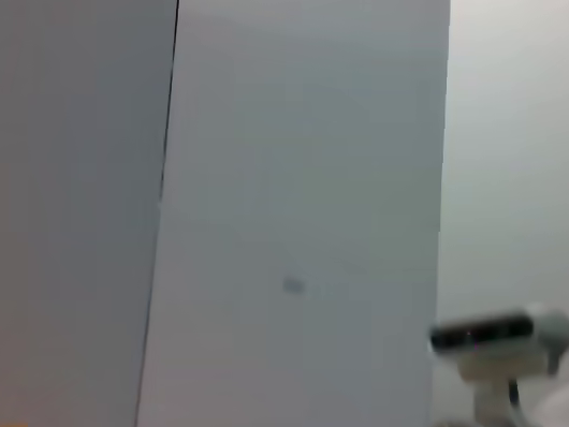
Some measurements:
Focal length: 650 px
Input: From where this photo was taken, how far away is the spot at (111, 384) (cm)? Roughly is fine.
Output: Approximately 84 centimetres.
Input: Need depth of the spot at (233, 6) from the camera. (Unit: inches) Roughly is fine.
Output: Approximately 39 inches.
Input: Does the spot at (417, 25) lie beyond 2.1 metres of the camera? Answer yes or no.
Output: No.
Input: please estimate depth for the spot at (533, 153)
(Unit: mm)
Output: Approximately 1487 millimetres.
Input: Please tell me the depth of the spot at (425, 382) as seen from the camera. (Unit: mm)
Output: Approximately 883 millimetres.
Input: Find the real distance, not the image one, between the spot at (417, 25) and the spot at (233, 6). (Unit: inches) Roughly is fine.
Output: Approximately 11 inches.
